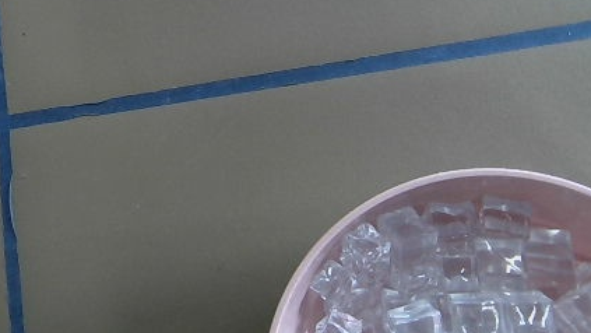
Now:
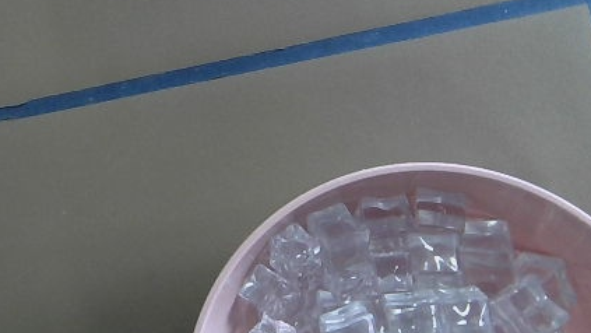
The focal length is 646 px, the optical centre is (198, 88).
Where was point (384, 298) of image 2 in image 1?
[450, 298]
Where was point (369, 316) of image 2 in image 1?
[436, 313]
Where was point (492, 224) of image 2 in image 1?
[555, 233]
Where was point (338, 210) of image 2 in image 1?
[406, 213]
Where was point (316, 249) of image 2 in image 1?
[385, 248]
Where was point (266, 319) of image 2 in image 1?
[335, 312]
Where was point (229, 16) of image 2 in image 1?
[302, 27]
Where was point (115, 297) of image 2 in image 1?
[183, 287]
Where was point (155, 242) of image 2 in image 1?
[224, 238]
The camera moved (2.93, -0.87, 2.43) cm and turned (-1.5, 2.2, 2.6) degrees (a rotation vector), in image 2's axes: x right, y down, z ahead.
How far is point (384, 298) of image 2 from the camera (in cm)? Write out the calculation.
In image 1: (450, 298)
Lens distortion: small
With the camera's turn undone = (450, 298) rotated by (1.5, -2.2, -2.6) degrees = (429, 266)
Shift in x = 429 - 384 = 45 px
Pixels from centre = 429 - 198 = 231 px
Depth = (focal length * move right - pixels from centre * move ahead) / shift = (646 * 2.93 - 231 * 2.43) / 45 = (1892.78 - 561.33) / 45 = 1331.45 / 45 = 29.6 cm
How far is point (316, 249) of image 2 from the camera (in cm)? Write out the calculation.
In image 1: (385, 248)
Lens distortion: small
With the camera's turn undone = (385, 248) rotated by (1.5, -2.2, -2.6) degrees = (364, 221)
Shift in x = 364 - 316 = 48 px
Pixels from centre = 364 - 198 = 166 px
Depth = (focal length * move right - pixels from centre * move ahead) / shift = (646 * 2.93 - 166 * 2.43) / 48 = (1892.78 - 403.38) / 48 = 1489.4 / 48 = 31.0 cm
